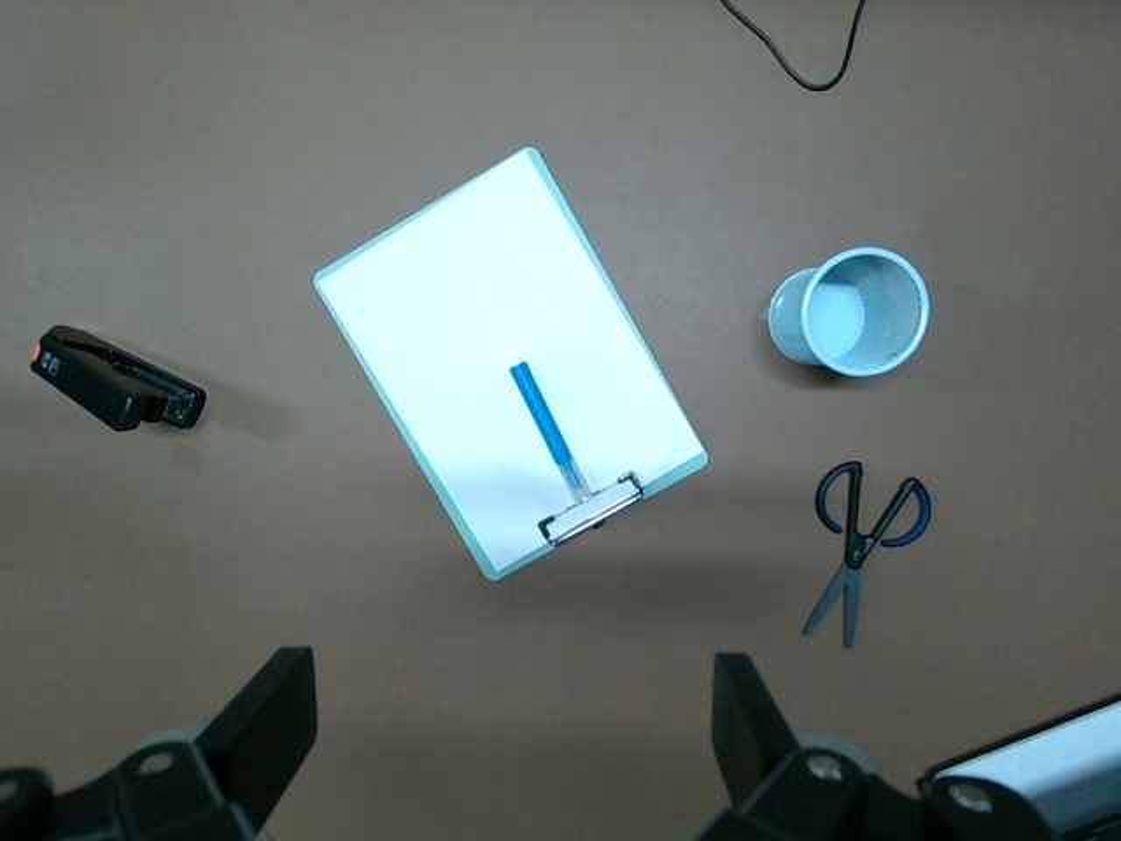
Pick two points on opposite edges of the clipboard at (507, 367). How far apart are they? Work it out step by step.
Physical size ≈ 22.1 cm
Edges: (400, 428), (621, 303)
Size in the image = √((621 - 400)² + (428 - 303)²) = 254 px
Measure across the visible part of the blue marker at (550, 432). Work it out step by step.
Physical size ≈ 12.9 cm
Edges: (516, 365), (583, 497)
Size in the image = √((583 - 516)² + (497 - 365)²) = 148 px
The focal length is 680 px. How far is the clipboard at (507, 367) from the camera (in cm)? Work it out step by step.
Distance from the camera = focal length · physical size / size in the image = 680 · 22.1 / 254 = 59.2 cm
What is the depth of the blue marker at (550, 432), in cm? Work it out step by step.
Distance from the camera = focal length · physical size / size in the image = 680 · 12.9 / 148 = 59.3 cm
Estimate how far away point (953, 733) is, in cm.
59.8
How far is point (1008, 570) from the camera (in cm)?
58.4
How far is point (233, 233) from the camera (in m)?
0.59
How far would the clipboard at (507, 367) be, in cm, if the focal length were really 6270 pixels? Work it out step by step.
Distance from the camera = focal length · physical size / size in the image = 6270 · 22.1 / 254 = 545.5 cm
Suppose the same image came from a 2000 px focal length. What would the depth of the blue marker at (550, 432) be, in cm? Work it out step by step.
Distance from the camera = focal length · physical size / size in the image = 2000 · 12.9 / 148 = 174.3 cm
